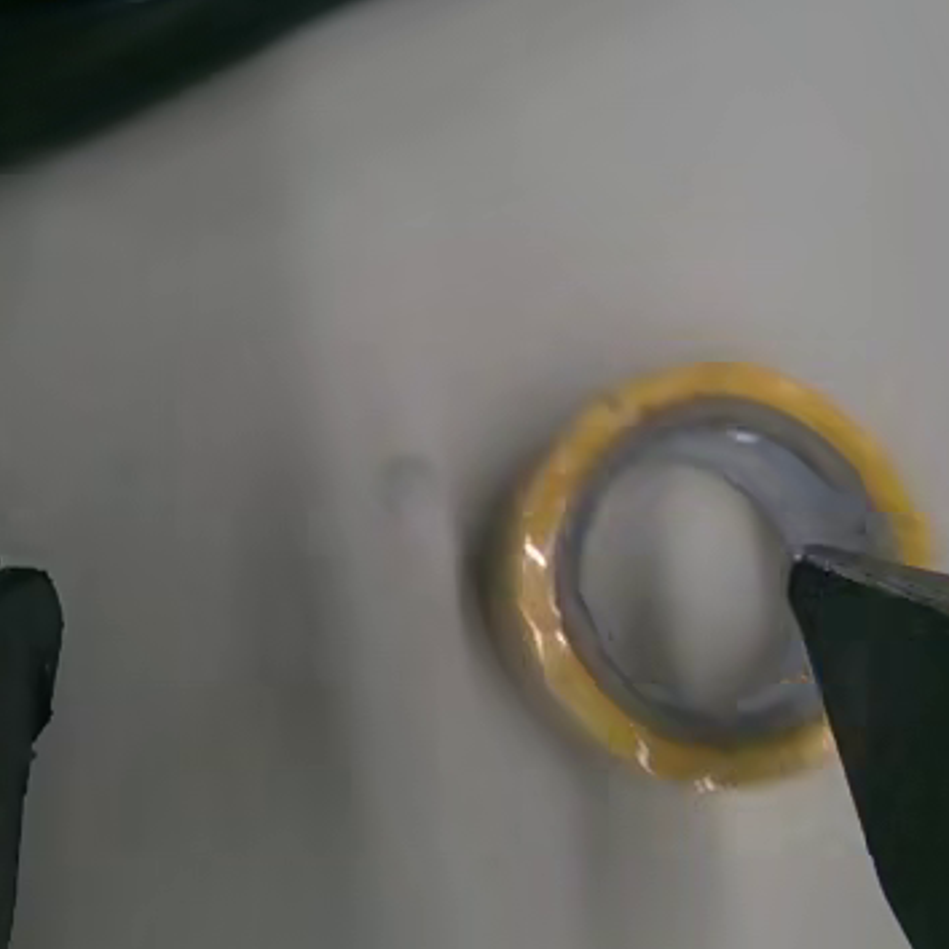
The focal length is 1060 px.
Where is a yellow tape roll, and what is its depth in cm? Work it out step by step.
Location: (647, 738)
Endpoints: (608, 755), (792, 383)
Span in pixels = √((792 − 608)² + (755 − 383)²) = 415 px
Real span ≈ 4.8 cm
Distance from the camera = focal length × real span ÷ span in pixels = 1060 × 4.8 ÷ 415 = 12.3 cm
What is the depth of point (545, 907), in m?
0.12
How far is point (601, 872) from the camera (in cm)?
12.1
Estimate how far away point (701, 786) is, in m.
0.11
